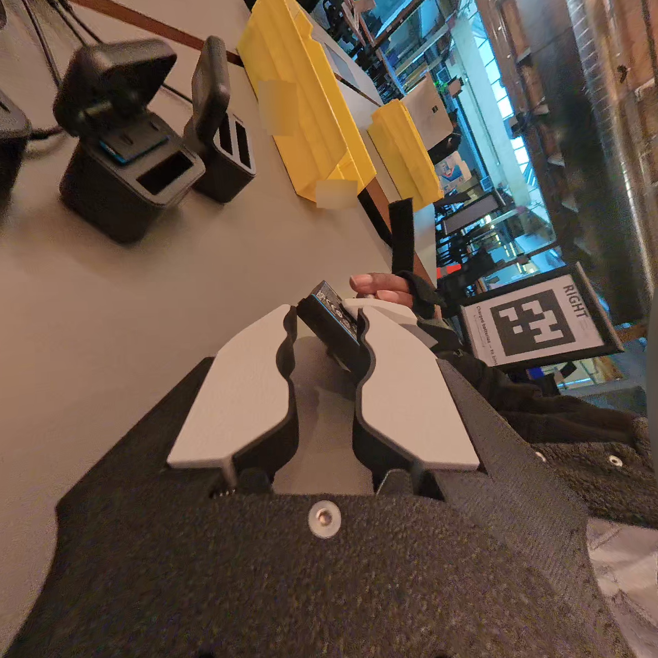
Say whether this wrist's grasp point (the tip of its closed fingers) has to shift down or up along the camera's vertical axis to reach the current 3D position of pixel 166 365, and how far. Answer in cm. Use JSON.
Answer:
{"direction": "down", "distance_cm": 3.4}

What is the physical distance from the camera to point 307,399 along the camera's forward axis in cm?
28.4

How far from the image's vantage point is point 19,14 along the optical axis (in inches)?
7.49

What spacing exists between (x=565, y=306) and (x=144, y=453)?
35.84 inches

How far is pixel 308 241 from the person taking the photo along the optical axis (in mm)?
404

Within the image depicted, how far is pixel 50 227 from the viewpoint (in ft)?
0.53

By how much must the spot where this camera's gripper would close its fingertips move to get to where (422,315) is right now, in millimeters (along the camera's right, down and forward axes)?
(76, -1, 77)

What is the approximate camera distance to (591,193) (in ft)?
13.22

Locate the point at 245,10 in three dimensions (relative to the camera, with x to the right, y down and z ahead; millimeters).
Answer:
(-159, -607, 526)

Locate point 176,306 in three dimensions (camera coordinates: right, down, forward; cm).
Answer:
(-11.4, -1.7, 20.7)

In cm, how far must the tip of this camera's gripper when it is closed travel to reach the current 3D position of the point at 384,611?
11.6

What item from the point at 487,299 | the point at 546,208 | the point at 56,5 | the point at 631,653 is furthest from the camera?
the point at 546,208

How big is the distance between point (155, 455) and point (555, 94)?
19.109 feet

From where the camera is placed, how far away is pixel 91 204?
0.16 meters

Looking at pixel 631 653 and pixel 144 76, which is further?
pixel 144 76

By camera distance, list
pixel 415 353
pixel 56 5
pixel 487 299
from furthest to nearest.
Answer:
1. pixel 487 299
2. pixel 56 5
3. pixel 415 353

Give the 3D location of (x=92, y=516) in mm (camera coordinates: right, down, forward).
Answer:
(-44, 35, 52)

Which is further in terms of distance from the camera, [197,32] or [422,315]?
[197,32]

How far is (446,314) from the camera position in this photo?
1126 millimetres

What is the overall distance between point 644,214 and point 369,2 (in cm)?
440.2

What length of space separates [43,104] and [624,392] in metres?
6.07

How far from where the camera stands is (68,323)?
0.500 ft

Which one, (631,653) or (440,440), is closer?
(631,653)

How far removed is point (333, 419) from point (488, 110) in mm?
6838

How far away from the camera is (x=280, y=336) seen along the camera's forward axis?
10.2 cm

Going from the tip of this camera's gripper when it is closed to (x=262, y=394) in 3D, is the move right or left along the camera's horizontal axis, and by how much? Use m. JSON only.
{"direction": "left", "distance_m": 0.018}

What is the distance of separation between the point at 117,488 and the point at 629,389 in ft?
19.80
